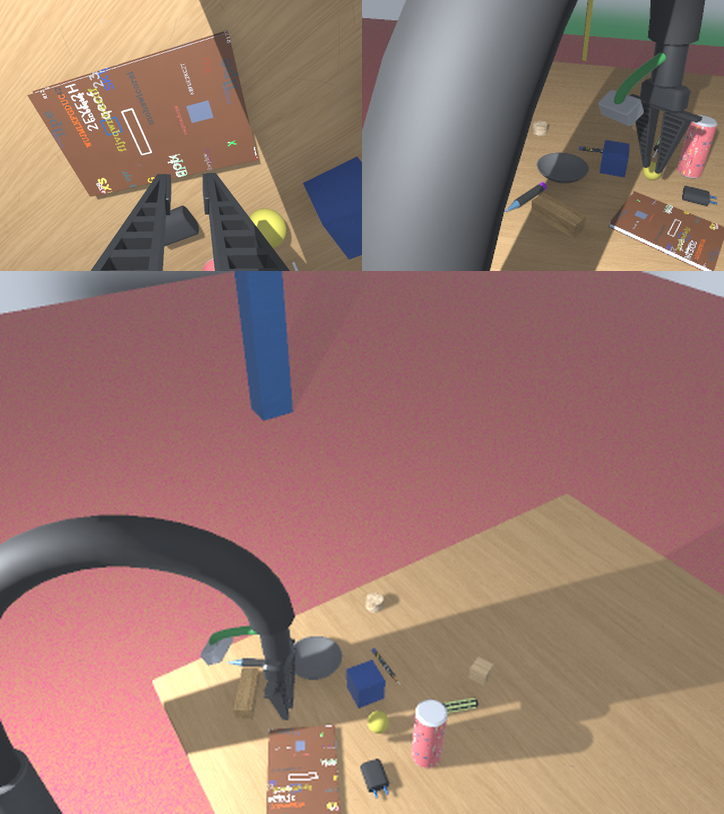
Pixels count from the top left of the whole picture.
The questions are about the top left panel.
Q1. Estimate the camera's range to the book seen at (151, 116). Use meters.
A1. Estimated at 0.26 m.

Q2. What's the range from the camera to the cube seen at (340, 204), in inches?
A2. The cube seen at (340, 204) sits about 10 in away.

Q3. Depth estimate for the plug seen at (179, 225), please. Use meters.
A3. Close to 0.31 m.

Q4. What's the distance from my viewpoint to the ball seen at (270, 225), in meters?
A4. 0.29 m, roughly.

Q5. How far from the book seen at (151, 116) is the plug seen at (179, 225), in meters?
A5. Around 0.13 m.

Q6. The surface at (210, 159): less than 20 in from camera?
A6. Yes

